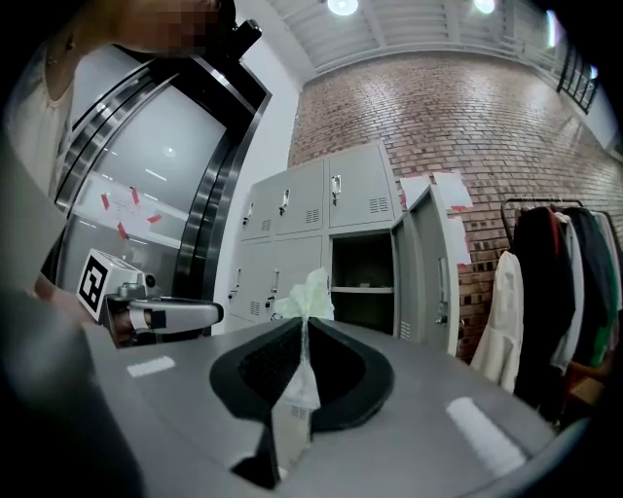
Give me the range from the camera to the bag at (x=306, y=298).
117 mm.
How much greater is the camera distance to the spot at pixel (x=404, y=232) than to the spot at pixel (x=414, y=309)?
97 mm.
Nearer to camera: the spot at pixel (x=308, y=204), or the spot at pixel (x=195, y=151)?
The spot at pixel (x=308, y=204).
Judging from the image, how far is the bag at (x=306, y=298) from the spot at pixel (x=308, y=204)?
633 mm.
